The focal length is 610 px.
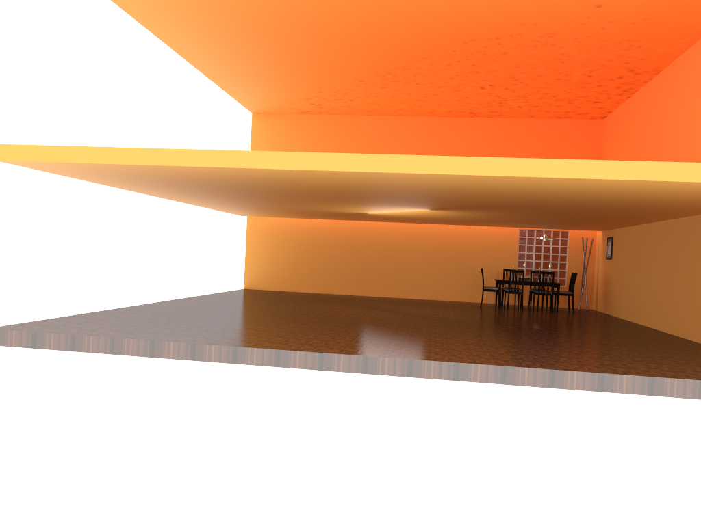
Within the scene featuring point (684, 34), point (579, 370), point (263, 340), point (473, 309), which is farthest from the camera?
point (473, 309)

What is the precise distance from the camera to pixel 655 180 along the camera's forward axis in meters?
5.30

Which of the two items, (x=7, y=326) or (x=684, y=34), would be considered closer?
(x=7, y=326)

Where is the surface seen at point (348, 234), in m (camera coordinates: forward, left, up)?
(14.15, 0.04, 0.65)

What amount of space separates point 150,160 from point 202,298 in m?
5.57

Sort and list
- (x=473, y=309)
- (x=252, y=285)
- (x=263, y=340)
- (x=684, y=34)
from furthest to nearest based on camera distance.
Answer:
1. (x=252, y=285)
2. (x=473, y=309)
3. (x=684, y=34)
4. (x=263, y=340)

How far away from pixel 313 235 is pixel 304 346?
839cm

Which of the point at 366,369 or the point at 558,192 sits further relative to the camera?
the point at 558,192

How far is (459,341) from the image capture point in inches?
276

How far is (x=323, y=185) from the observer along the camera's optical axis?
695cm

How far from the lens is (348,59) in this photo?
33.1ft

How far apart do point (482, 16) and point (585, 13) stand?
51.2 inches

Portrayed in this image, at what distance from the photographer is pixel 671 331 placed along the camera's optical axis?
352 inches

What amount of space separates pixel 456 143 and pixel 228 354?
9437 millimetres

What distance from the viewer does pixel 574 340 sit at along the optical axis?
7676 mm

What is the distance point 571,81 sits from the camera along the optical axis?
10721 millimetres

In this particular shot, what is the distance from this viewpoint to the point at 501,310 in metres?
12.0

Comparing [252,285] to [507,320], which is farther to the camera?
[252,285]

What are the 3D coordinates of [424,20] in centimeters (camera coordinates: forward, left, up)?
(829, -101, 331)

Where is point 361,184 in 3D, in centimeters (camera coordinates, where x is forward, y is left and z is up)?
(663, -12, 86)

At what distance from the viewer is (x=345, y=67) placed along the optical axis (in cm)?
1054

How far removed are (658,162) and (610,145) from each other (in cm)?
801

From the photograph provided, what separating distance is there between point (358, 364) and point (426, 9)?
4.92 meters
